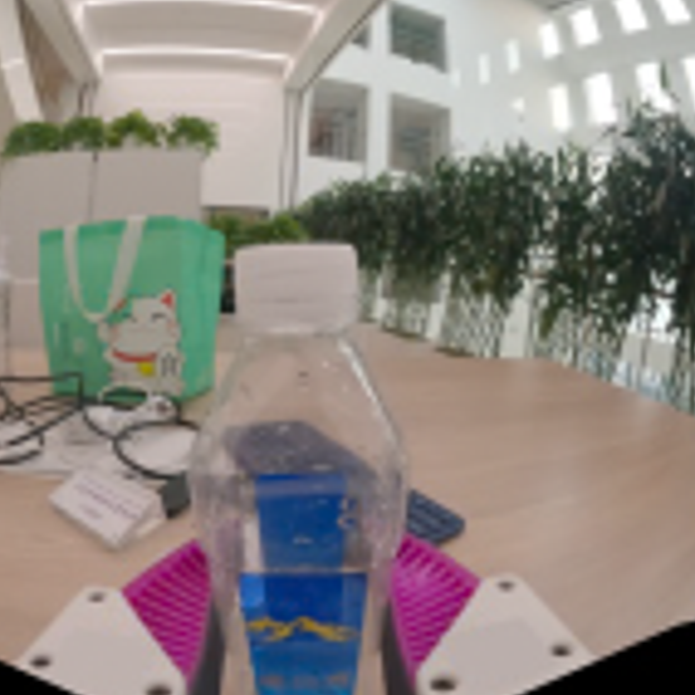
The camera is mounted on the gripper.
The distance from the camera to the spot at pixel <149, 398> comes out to forty-six centimetres.
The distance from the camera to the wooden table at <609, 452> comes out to fifty-four centimetres.
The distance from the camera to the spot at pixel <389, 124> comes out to six hundred forty-seven centimetres.
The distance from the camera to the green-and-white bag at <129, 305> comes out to fifty-one centimetres.
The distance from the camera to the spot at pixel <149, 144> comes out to two hundred fifty-six centimetres.
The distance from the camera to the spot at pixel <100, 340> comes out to fifty-one centimetres.
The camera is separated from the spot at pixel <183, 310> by fifty-four centimetres.
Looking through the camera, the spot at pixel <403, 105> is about six hundred twenty-seven centimetres away.
